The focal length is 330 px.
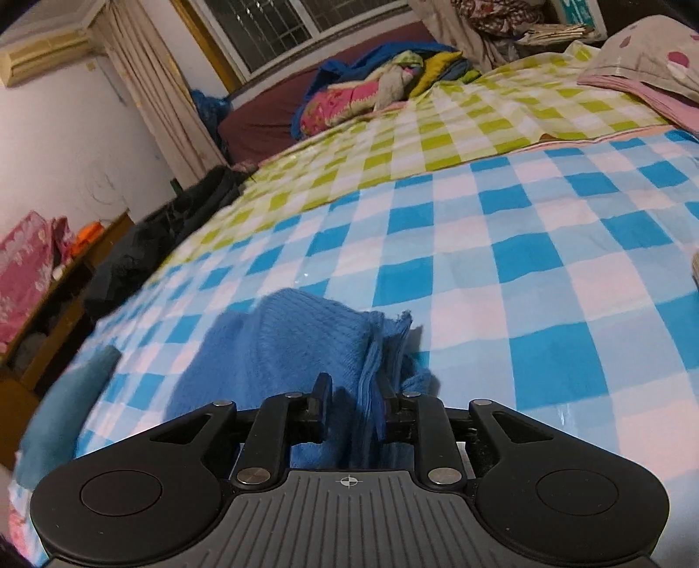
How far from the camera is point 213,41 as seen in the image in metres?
1.575

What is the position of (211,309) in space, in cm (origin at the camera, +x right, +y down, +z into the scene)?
(-19.3, 1.6, 41.1)

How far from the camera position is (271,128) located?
5.837 ft

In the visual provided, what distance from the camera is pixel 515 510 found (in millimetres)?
42

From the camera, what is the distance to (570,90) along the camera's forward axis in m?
0.432

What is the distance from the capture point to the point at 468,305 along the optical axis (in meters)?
0.225

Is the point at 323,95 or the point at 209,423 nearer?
the point at 209,423

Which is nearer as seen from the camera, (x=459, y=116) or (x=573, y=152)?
(x=573, y=152)

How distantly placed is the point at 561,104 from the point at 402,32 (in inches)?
55.63

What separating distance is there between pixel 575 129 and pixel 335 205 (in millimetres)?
399

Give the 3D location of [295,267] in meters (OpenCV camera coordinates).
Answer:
(-0.068, -0.038, 0.388)

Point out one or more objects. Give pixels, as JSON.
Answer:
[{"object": "pillow", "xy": [646, 65]}]

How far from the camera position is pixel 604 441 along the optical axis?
0.368 feet

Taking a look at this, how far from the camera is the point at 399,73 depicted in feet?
3.905

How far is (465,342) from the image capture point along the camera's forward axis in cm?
20.2

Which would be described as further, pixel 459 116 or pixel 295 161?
pixel 295 161

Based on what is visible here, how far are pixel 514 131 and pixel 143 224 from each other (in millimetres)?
917

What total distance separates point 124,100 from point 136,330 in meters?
2.285
